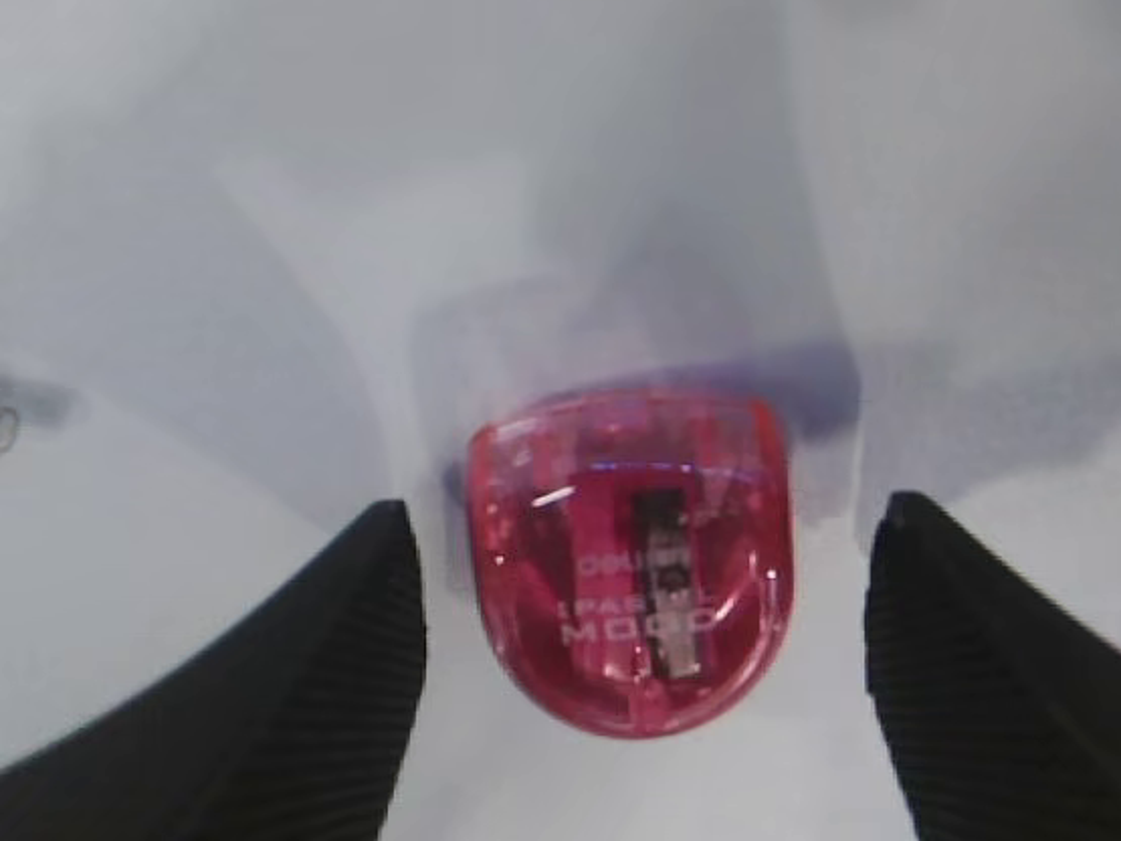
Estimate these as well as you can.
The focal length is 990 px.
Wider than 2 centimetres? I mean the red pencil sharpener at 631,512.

yes

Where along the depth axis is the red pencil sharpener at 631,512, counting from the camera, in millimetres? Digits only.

112

